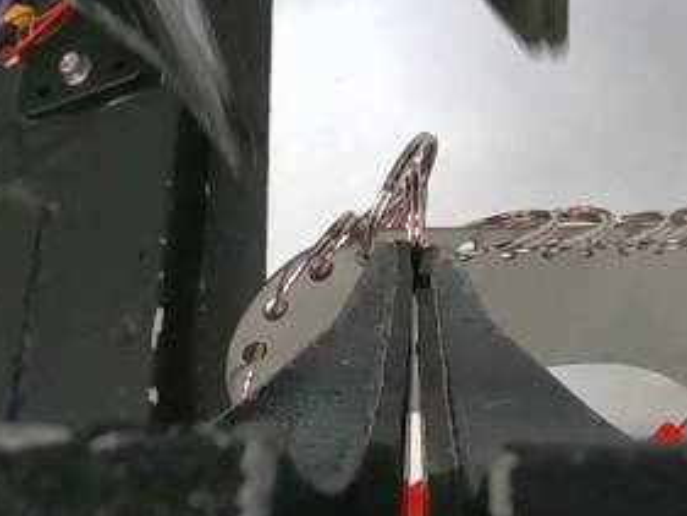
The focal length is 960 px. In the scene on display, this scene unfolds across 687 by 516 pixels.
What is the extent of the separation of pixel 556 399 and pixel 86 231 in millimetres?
315

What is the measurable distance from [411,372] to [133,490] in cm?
6.7

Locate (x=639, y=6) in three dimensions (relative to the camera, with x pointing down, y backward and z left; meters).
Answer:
(-0.083, -0.303, -0.098)

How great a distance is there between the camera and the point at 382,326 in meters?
0.108

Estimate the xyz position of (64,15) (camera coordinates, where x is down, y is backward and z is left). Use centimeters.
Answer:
(-11.0, -43.5, 12.6)

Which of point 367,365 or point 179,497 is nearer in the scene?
point 179,497

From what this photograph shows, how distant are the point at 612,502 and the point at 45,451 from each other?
21 mm

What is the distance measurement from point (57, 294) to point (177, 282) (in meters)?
0.051

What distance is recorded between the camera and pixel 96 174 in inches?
15.35

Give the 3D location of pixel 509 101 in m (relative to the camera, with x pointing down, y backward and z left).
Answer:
(-0.052, -0.314, -0.056)

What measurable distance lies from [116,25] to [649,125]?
18.8cm

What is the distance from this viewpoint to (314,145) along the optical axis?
13.70 inches

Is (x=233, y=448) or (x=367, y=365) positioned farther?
(x=367, y=365)

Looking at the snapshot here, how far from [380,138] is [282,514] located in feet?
0.983

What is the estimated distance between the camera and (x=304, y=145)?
35.0 cm

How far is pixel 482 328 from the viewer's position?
0.107m

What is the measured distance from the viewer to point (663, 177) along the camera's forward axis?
10.92 inches

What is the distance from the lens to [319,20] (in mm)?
372

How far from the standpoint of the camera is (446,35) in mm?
338

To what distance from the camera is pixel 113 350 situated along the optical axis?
34.9 cm
